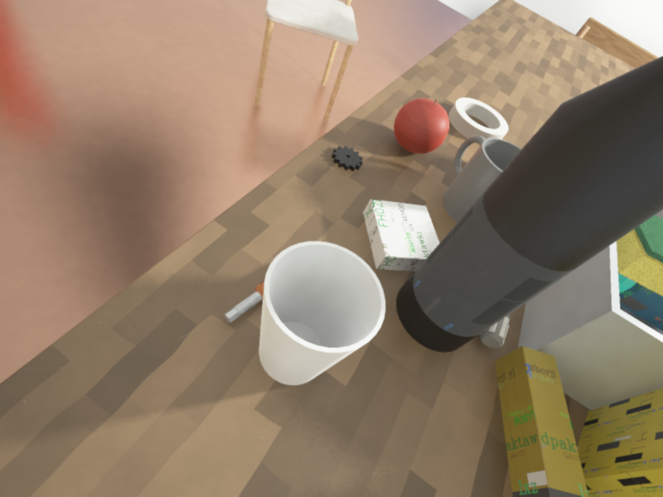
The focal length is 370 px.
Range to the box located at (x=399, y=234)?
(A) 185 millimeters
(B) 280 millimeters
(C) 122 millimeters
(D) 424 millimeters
D
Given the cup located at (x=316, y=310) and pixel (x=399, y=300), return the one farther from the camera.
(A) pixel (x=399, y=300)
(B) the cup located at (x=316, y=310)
A
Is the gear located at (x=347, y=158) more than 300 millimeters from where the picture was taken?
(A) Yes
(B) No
A
